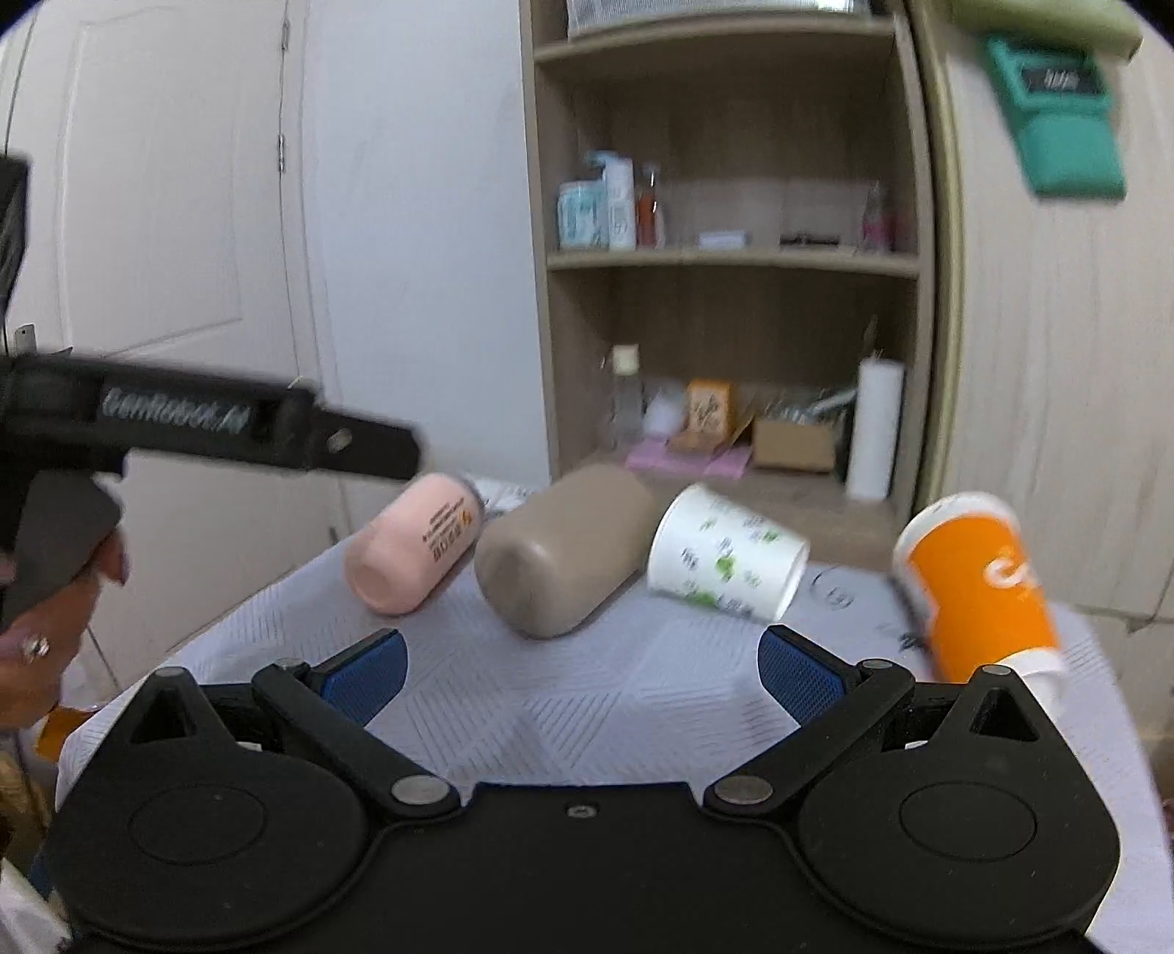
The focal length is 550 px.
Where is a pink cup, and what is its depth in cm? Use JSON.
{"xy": [412, 551], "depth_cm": 32.5}
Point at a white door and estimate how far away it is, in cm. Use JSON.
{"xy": [161, 219], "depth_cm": 79.7}
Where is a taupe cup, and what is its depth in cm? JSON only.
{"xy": [557, 557], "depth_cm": 28.3}
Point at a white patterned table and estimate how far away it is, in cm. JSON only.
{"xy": [587, 696], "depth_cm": 26.8}
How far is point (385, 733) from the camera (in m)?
0.244
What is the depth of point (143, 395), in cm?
8.4
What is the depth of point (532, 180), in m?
0.626
